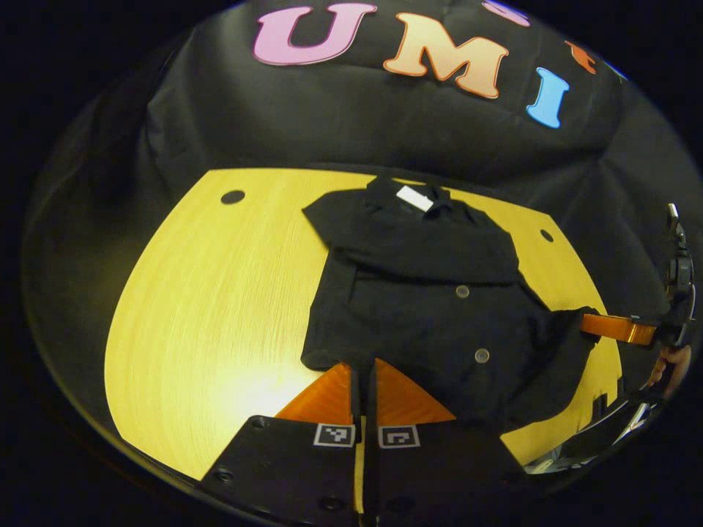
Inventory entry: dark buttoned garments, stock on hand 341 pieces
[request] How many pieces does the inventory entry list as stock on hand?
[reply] The entry lists 341 pieces on hand.
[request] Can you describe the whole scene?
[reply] A dark garment with round buttons lies on a light wood-grain table, seen through a wide fisheye lens. A gripper with orange fingers is in the foreground, and another orange-tipped gripper is at the garment's right side. Behind the table hangs a black cloth with large colourful letters on it.
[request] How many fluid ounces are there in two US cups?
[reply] 16 fluid ounces
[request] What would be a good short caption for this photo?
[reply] Robot grippers handling a dark garment
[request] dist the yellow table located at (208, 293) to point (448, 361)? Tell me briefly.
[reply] 32.9 cm
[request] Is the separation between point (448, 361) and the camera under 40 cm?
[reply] Yep.
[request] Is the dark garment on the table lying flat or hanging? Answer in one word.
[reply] Flat
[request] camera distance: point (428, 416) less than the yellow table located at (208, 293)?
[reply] Yep.
